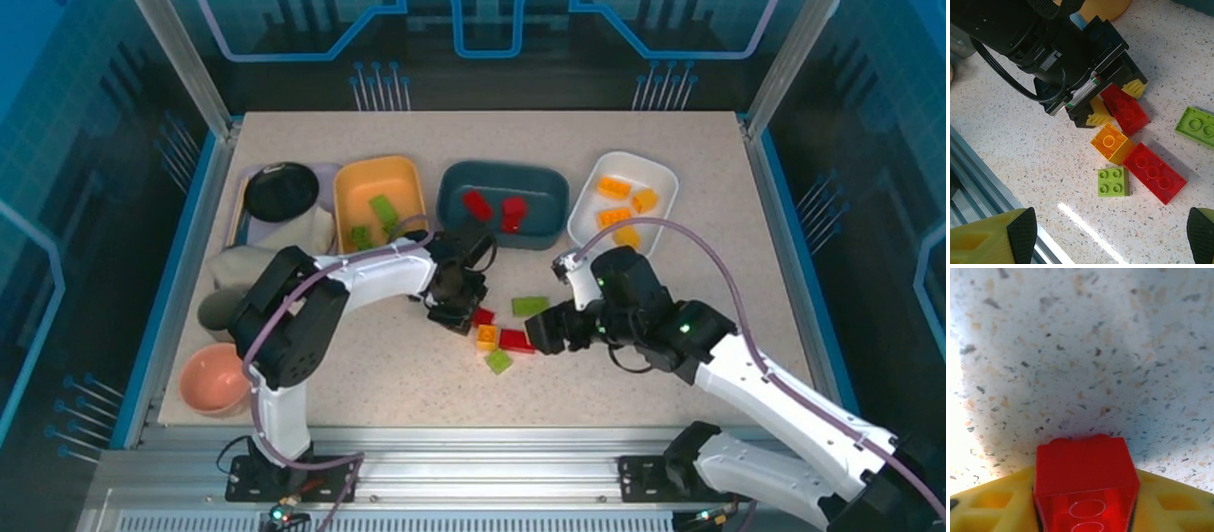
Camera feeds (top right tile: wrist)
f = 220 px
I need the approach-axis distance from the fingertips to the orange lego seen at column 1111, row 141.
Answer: The forward distance from the fingertips along the tool axis to the orange lego seen at column 1111, row 141 is 14.4 centimeters.
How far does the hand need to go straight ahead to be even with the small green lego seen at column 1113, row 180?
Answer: In the gripper's forward direction, the gap from the tips to the small green lego seen at column 1113, row 180 measures 13.3 centimeters.
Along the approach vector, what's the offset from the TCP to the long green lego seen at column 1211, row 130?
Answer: Projected onto the approach axis, the distance from the fingertips to the long green lego seen at column 1211, row 130 comes to 14.4 centimeters.
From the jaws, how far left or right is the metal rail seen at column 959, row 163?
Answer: The lateral shift required before the jaws line up with the metal rail seen at column 959, row 163 is 26.2 centimeters to the left.
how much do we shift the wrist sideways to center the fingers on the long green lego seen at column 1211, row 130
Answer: Laterally, the long green lego seen at column 1211, row 130 lies away from the gripper tips by 10.6 centimeters to the right.
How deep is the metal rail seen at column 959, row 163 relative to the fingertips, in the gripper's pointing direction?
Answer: The approach depth from the fingertips to the metal rail seen at column 959, row 163 is about 25.4 centimeters.
